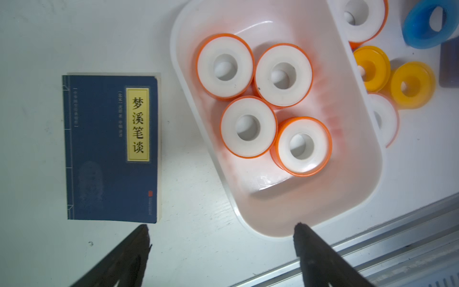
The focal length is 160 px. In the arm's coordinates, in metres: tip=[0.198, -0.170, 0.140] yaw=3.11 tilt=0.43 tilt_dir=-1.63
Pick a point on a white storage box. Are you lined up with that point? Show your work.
White storage box: at (275, 199)
Going straight down, the gripper lands at: (226, 175)
Offset right in the picture ≈ 0.065 m
Offset up in the picture ≈ -0.028 m
Picture right, in the arm's axes = (cos(yaw), sin(yaw)) = (cos(3.11), sin(3.11)) = (-1.000, 0.032)
Picture up, in the arm's axes = (-sin(yaw), cos(yaw)) = (-0.032, -1.000)
Move = offset right * picture right + offset up * picture up = 0.065 * (-1.000, 0.032) + (-0.028) * (-0.032, -1.000) = (-0.064, 0.030) m
New position = tip + move = (0.198, -0.170) + (-0.064, 0.030) = (0.134, -0.140) m
Distance to move = sqrt((-0.064)^2 + 0.030^2) = 0.071 m
Lined up (within 0.02 m)? 0.071 >= 0.02, so no
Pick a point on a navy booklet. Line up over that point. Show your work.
Navy booklet: at (112, 128)
Going straight down, the gripper lands at: (226, 175)
Offset right in the picture ≈ -0.152 m
Offset up in the picture ≈ 0.064 m
Picture right, in the arm's axes = (cos(yaw), sin(yaw)) = (cos(3.11), sin(3.11)) = (-1.000, 0.032)
Picture up, in the arm's axes = (-sin(yaw), cos(yaw)) = (-0.032, -1.000)
Move = offset right * picture right + offset up * picture up = -0.152 * (-1.000, 0.032) + 0.064 * (-0.032, -1.000) = (0.150, -0.069) m
New position = tip + move = (0.198, -0.170) + (0.150, -0.069) = (0.348, -0.239) m
Distance to move = sqrt(0.150^2 + (-0.069)^2) = 0.165 m
Lined up before moving (within 0.02 m)? 0.165 >= 0.02, so no
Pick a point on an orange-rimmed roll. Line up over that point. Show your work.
Orange-rimmed roll: at (225, 60)
Going straight down, the gripper lands at: (226, 175)
Offset right in the picture ≈ 0.000 m
Offset up in the picture ≈ 0.144 m
Picture right, in the arm's axes = (cos(yaw), sin(yaw)) = (cos(3.11), sin(3.11)) = (-1.000, 0.032)
Picture up, in the arm's axes = (-sin(yaw), cos(yaw)) = (-0.032, -1.000)
Move = offset right * picture right + offset up * picture up = 0.000 * (-1.000, 0.032) + 0.144 * (-0.032, -1.000) = (-0.005, -0.144) m
New position = tip + move = (0.198, -0.170) + (-0.005, -0.144) = (0.193, -0.314) m
Distance to move = sqrt((-0.005)^2 + (-0.144)^2) = 0.144 m
Lined up before moving (within 0.02 m)? 0.144 >= 0.02, so no
